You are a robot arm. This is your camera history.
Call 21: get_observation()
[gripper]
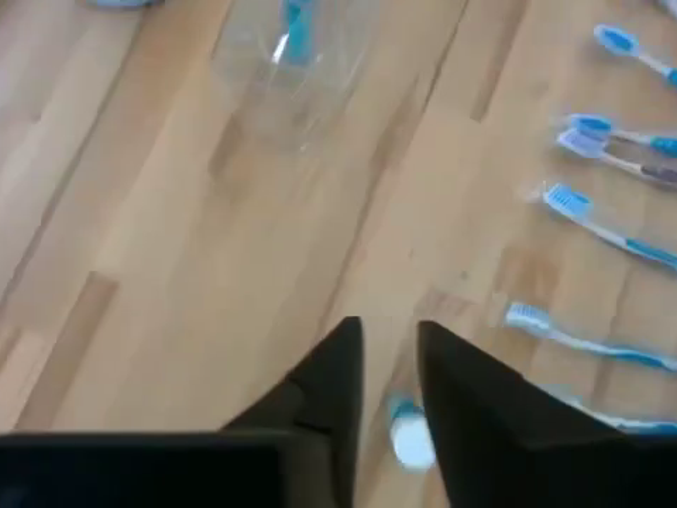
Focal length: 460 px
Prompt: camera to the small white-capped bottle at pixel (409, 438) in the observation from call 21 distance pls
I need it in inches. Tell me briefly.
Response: Maybe 8.5 inches.

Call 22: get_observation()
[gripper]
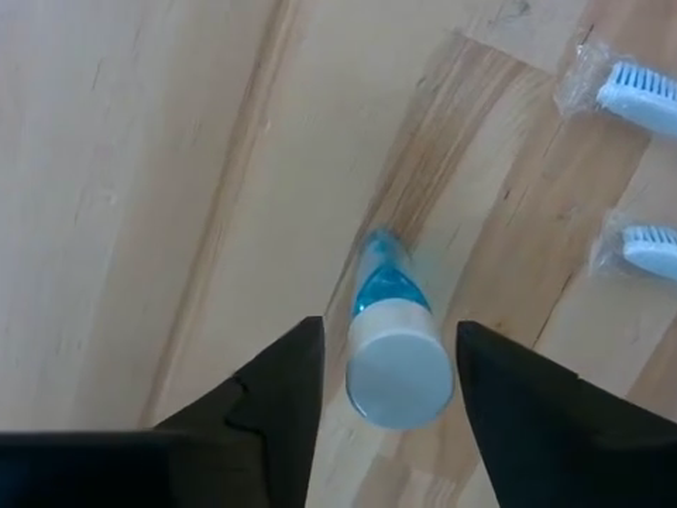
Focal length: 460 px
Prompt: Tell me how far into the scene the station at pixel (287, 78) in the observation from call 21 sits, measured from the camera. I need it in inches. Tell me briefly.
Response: Roughly 13.5 inches from the viewpoint.

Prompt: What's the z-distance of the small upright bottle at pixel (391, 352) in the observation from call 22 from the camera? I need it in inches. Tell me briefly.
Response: Around 3.6 inches.

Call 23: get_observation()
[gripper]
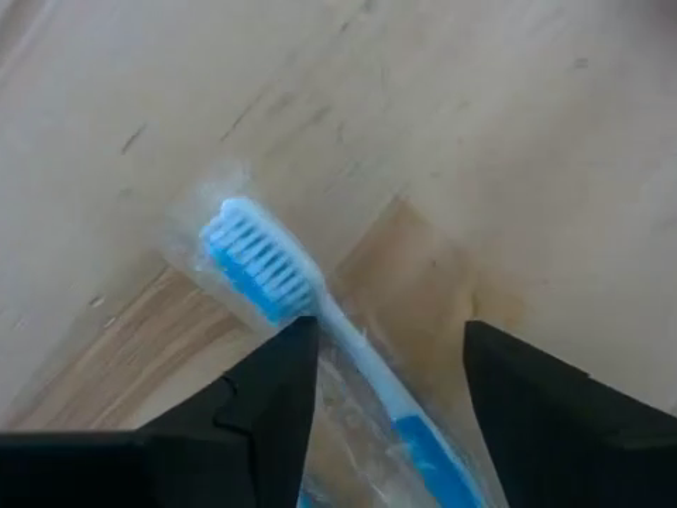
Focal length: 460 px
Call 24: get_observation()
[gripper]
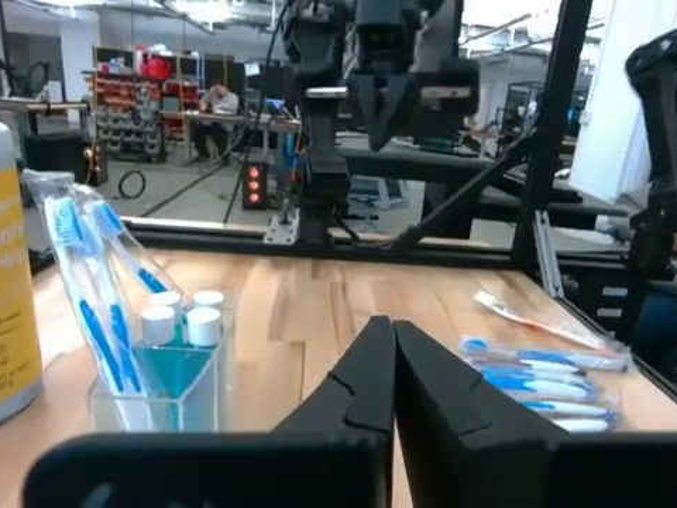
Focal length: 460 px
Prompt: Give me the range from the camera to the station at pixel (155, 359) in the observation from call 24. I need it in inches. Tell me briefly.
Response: 12.6 inches from the camera.

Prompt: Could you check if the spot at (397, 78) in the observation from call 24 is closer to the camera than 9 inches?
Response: no

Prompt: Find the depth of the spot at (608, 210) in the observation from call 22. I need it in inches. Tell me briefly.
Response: 6.7 inches or so.

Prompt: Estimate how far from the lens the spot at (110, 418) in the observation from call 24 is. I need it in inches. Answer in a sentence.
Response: Its depth is about 11.4 inches.

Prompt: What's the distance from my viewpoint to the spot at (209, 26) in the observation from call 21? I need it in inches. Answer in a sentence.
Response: It's about 13.8 inches away.

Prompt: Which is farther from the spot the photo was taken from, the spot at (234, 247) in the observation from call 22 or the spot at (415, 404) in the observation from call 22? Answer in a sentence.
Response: The farther one is the spot at (234, 247) in the observation from call 22.

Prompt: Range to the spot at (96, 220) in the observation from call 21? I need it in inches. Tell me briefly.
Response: Close to 12.9 inches.

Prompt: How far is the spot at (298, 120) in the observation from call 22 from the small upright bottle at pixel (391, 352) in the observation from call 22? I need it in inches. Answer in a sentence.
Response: The distance is about 4.1 inches.

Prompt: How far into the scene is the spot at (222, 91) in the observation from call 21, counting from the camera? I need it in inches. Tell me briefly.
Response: About 13.4 inches from the camera.

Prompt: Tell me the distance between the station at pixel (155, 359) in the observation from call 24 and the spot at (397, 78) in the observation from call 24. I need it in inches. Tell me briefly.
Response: About 12.9 inches apart.

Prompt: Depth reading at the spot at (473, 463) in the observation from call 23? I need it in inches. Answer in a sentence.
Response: I'd estimate 4.4 inches.

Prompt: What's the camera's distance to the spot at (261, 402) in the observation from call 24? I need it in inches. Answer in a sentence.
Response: It's 15.7 inches away.

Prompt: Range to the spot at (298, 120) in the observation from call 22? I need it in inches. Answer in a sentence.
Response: Its depth is about 6.6 inches.

